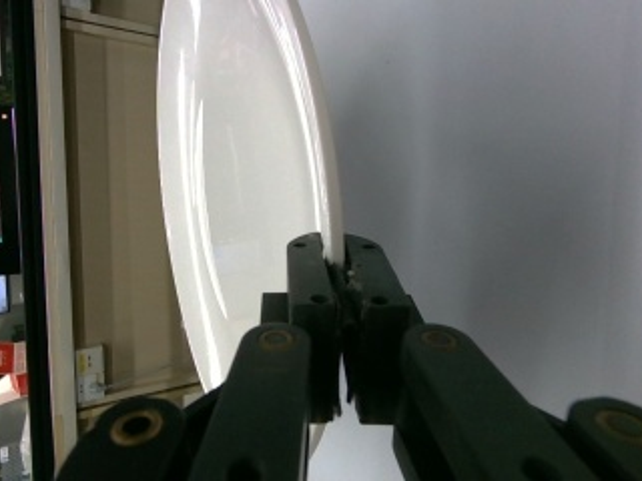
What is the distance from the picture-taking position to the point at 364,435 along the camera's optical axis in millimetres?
222

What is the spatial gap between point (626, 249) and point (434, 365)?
0.09 metres

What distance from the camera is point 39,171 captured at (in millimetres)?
829

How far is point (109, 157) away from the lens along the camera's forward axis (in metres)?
1.28

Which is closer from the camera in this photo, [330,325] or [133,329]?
[330,325]

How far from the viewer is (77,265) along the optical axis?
1.26 m

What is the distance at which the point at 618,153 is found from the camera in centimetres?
12.7

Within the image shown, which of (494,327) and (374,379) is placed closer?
(374,379)

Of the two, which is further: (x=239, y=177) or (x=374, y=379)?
(x=239, y=177)

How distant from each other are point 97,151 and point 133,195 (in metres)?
0.17

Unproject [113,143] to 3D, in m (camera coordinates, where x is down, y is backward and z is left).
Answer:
(-0.295, -1.282, 0.631)

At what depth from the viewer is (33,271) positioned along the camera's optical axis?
827 mm

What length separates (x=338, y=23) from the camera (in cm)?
22.2

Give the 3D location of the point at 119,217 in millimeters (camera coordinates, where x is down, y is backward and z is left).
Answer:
(-71, -1312, 626)

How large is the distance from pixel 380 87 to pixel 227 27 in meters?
0.07

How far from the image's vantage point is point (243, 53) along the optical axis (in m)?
0.18

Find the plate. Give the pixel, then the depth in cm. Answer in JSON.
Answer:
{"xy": [241, 181], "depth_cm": 20.3}

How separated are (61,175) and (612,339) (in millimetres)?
1362
